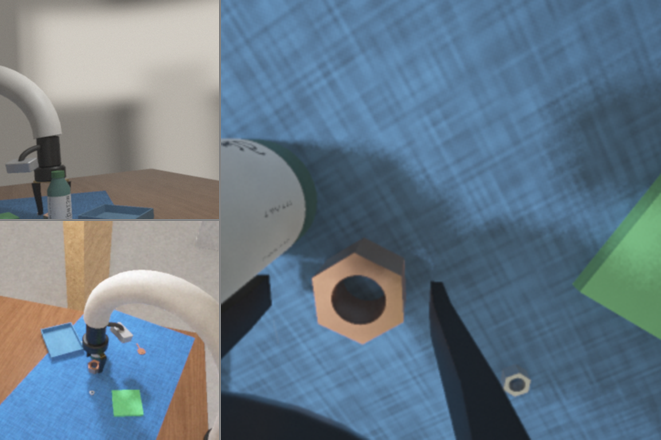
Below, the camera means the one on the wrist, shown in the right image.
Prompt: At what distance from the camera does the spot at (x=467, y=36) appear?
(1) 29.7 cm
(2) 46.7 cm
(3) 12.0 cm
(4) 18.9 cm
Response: (3)

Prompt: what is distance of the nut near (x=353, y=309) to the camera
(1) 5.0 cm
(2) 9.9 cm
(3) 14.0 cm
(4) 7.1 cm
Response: (3)

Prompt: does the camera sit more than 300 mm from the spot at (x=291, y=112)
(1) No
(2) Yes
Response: (1)

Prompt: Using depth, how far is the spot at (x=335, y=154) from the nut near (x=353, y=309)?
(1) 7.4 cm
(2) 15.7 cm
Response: (1)

